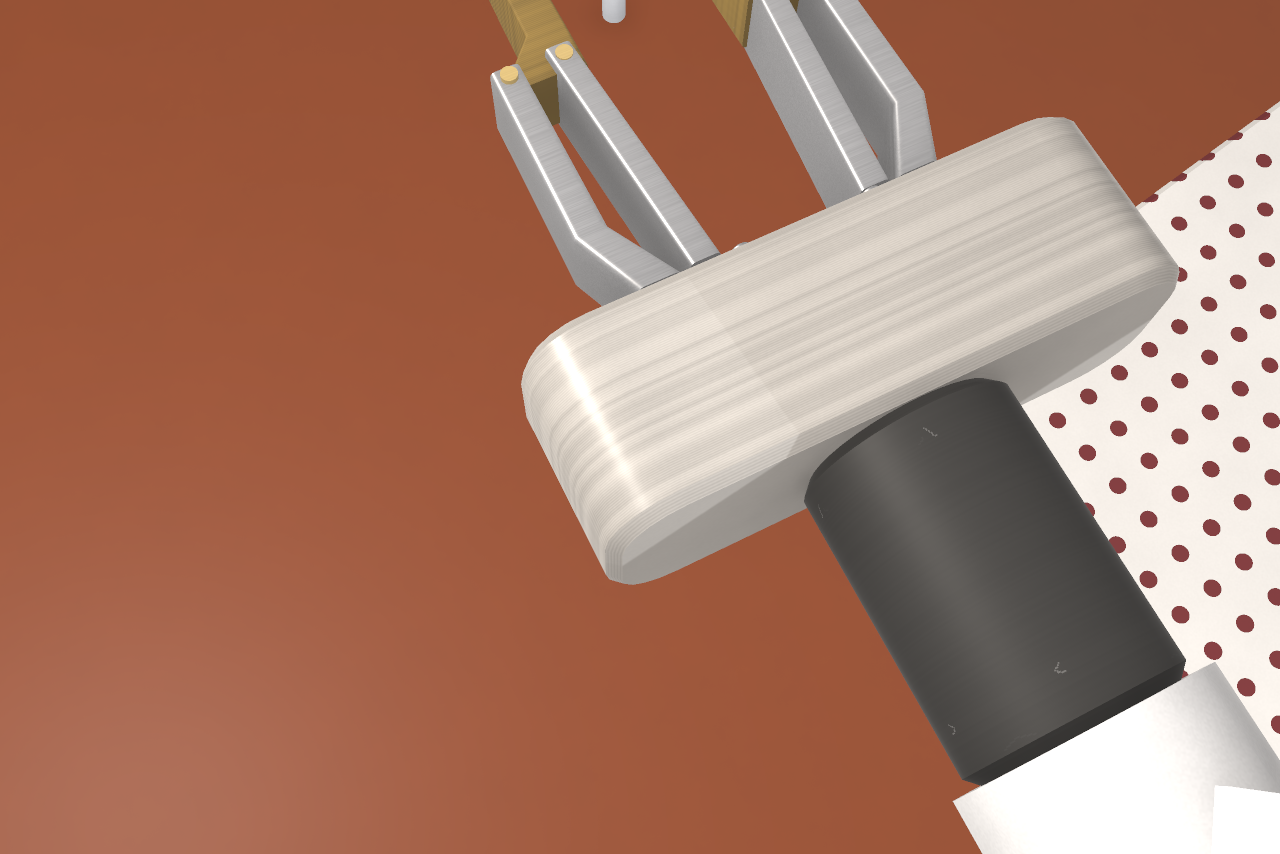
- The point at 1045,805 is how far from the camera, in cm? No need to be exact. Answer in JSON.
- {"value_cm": 26}
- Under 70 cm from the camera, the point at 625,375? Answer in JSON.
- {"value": true}
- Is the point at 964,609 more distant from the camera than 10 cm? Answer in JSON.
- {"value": true}
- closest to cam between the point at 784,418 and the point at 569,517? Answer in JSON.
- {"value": "point at 784,418"}
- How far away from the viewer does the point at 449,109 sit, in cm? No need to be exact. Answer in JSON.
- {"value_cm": 159}
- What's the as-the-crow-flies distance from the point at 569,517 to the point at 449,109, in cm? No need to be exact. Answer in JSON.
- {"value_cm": 52}
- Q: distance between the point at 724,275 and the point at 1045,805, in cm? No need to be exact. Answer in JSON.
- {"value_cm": 13}
